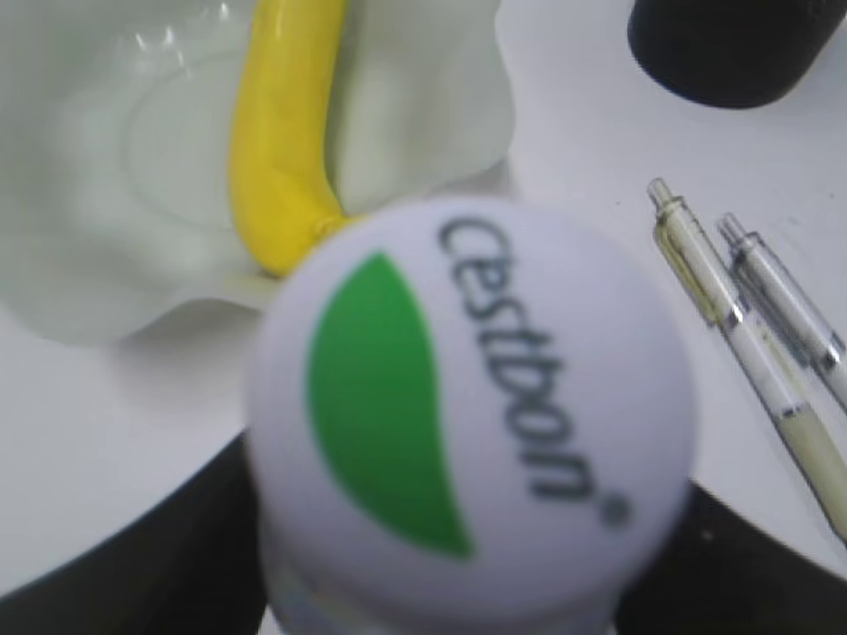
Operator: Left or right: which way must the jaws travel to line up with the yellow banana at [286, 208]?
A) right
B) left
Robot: B
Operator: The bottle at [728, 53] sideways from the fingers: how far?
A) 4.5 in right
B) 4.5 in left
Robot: A
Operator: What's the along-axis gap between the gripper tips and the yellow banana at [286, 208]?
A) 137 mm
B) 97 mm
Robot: B
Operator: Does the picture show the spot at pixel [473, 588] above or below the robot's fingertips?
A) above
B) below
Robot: B
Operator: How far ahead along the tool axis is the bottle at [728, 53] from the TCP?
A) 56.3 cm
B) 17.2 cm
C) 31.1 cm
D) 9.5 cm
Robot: B
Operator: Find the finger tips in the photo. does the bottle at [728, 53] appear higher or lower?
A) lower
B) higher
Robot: B
